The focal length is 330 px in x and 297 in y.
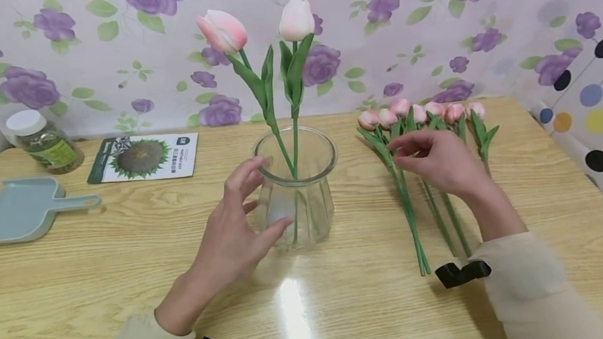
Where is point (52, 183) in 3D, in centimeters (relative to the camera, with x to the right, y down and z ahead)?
(-39.2, 2.4, 50.6)

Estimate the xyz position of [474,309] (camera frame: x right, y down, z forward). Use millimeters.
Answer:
(219, 198, 428)

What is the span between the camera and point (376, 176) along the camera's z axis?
0.562 metres

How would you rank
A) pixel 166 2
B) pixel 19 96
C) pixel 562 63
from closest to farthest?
pixel 166 2 → pixel 19 96 → pixel 562 63

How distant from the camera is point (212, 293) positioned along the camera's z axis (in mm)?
331

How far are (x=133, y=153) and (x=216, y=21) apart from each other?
370mm

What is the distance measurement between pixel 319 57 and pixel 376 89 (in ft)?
0.463

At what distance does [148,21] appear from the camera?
451mm

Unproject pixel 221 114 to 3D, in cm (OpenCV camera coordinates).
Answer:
(-14.9, -11.5, 61.3)

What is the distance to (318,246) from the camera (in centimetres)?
48.0

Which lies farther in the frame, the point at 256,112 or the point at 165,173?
the point at 256,112

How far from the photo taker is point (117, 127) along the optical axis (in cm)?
59.0

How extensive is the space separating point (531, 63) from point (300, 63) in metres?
0.539

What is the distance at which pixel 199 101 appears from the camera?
585 mm

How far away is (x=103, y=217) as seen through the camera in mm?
499

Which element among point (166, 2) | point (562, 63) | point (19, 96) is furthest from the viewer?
point (562, 63)

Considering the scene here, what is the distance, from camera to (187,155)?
57.3cm

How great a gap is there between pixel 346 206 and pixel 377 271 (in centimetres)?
11.9

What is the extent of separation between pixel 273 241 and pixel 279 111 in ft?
1.240

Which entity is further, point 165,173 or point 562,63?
point 562,63

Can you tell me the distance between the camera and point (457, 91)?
0.680m

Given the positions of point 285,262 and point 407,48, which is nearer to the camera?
point 285,262

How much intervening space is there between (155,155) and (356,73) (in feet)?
1.280
